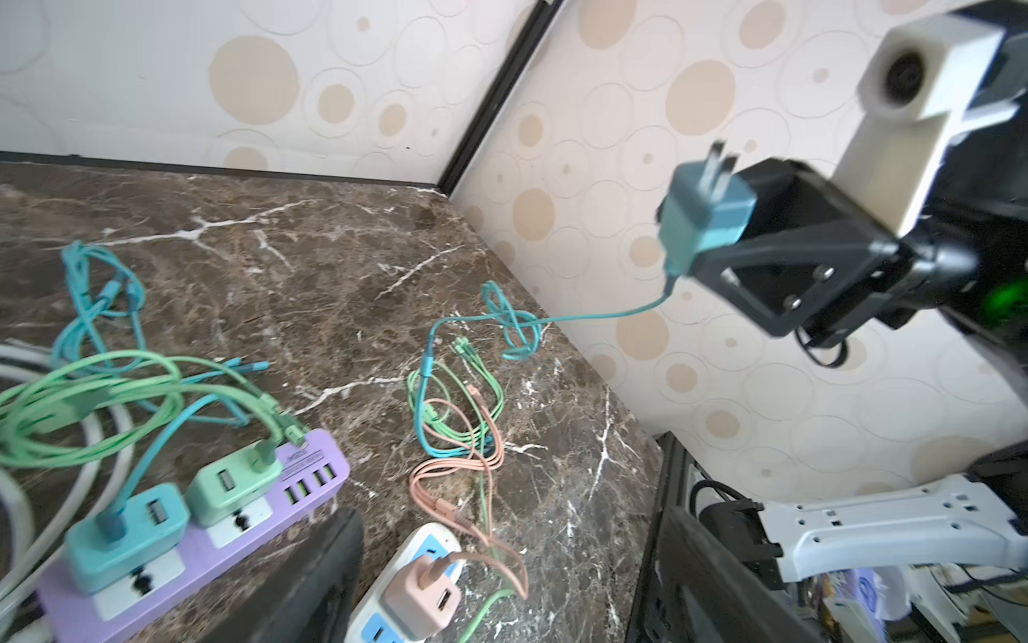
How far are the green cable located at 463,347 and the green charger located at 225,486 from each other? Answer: 33.2 cm
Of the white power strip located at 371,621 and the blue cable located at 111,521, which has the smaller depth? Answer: the blue cable
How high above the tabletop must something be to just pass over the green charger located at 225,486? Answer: 9.6 cm
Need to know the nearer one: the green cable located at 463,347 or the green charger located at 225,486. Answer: the green charger
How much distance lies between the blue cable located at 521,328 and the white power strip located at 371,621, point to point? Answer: 45.8 cm
